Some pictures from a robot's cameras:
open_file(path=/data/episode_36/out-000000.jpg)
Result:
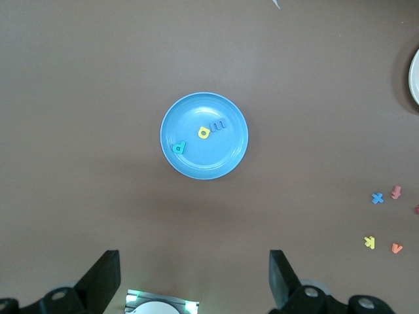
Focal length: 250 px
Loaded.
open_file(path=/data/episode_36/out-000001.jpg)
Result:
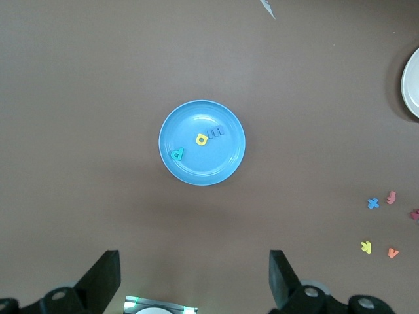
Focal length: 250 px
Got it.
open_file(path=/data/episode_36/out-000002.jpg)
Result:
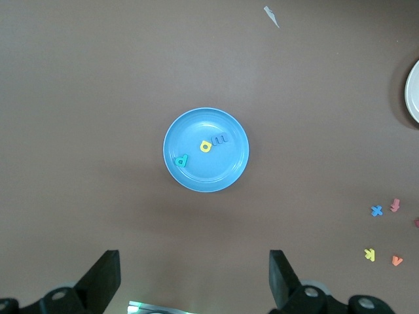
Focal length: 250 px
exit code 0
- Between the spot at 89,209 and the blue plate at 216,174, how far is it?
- 12.9 inches
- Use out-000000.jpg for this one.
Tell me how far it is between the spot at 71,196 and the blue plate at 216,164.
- 14.4 inches
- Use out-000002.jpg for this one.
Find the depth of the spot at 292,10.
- 22.1 inches
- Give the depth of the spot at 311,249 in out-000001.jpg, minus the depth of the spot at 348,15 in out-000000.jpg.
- 4.5 inches
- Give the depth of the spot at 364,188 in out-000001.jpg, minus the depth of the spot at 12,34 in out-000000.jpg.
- 3.8 inches
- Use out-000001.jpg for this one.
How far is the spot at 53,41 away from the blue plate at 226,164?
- 18.6 inches
